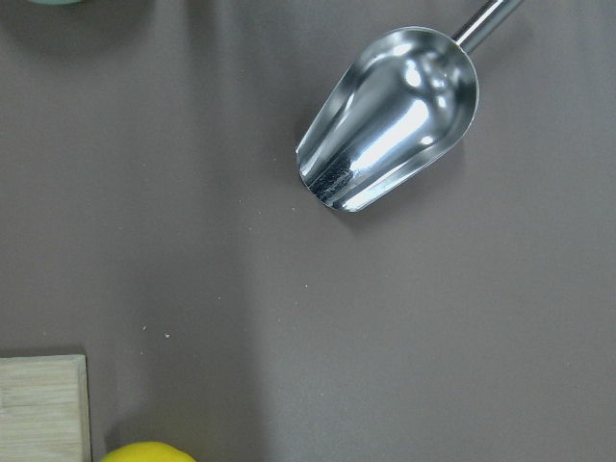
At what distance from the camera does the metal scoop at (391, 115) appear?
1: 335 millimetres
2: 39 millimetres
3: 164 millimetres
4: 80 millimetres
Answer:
1
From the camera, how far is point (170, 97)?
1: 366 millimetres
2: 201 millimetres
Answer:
1
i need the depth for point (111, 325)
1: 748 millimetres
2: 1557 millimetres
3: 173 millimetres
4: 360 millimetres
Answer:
4
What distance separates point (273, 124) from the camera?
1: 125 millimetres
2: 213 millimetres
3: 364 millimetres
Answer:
3
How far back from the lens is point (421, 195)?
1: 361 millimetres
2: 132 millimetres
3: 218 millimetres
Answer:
1
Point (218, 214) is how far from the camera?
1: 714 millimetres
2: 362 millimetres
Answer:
2
